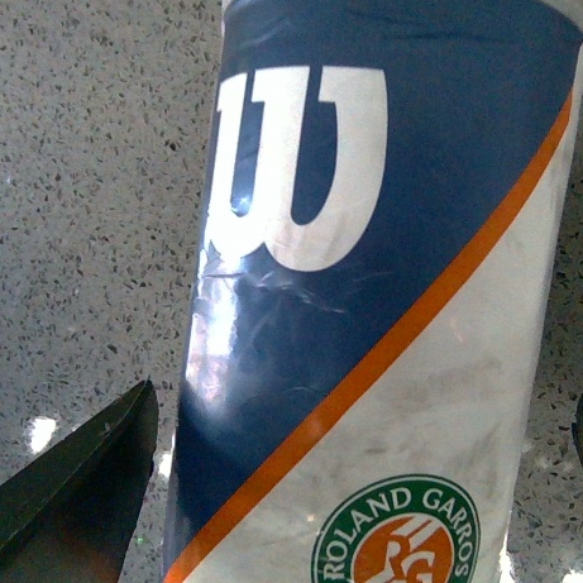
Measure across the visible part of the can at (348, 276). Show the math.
True span ~ 5.8 cm
Opposite edges: (198, 260), (545, 299)
Span in the image = sqrt((545 - 198)**2 + (299 - 260)**2) = 349 px
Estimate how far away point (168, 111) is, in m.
0.167
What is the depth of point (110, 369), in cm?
17.6
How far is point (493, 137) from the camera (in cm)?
7.1
